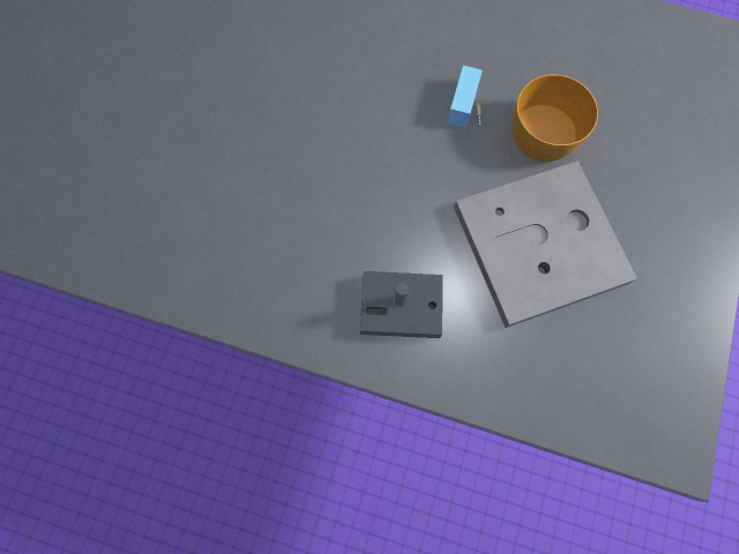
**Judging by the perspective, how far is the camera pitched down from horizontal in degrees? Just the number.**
74

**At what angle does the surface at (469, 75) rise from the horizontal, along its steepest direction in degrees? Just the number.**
0

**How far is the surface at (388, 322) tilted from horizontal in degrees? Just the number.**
0

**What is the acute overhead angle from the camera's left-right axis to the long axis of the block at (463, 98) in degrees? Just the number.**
74

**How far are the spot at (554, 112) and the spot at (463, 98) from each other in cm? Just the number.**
14

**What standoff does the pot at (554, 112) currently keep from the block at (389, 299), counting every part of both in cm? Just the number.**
22

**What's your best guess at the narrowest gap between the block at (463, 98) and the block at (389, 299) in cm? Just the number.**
23

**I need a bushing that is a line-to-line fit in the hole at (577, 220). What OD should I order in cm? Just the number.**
3

